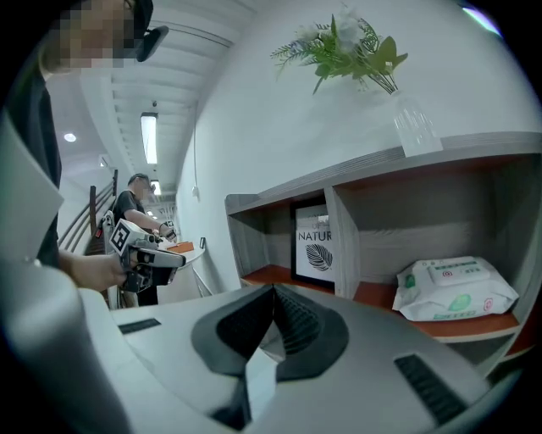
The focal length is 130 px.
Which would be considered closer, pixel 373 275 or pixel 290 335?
pixel 290 335

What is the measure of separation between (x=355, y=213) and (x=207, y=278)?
1719 mm

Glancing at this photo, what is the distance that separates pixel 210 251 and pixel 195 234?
67.2 cm

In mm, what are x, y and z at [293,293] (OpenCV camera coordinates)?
(15, 54, 84)

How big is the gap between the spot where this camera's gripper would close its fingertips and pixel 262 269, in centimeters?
35.0

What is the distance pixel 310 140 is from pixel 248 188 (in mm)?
312

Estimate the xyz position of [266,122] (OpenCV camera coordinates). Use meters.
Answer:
(-0.023, -0.352, 0.401)

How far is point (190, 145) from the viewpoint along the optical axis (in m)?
1.373

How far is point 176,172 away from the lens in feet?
9.368

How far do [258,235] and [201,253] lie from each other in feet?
2.480

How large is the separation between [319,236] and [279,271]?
186mm

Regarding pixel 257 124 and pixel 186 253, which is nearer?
pixel 257 124

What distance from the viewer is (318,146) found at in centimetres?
28.3

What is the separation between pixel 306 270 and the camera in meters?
0.303

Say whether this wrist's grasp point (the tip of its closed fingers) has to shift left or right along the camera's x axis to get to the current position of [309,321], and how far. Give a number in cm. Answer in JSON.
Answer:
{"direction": "right", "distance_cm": 2.8}

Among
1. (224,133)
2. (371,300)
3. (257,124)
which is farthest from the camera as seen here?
(224,133)

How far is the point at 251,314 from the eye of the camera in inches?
2.82

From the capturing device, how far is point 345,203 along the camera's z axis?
0.606ft

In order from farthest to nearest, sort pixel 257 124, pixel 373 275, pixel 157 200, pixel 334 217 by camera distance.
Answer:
pixel 157 200
pixel 257 124
pixel 373 275
pixel 334 217

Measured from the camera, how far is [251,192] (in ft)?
1.680

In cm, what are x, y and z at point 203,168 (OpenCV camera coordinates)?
(-59.4, -44.0, 98.5)

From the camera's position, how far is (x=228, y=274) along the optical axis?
0.856 meters

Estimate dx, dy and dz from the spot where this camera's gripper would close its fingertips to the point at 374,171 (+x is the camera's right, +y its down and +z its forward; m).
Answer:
(0.117, -0.105, 0.006)

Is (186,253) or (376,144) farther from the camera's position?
(186,253)

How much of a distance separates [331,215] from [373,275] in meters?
0.203

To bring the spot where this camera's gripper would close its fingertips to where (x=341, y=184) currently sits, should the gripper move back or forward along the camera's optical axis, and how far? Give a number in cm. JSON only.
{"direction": "forward", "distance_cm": 4.0}

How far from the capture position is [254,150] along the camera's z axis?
465 mm
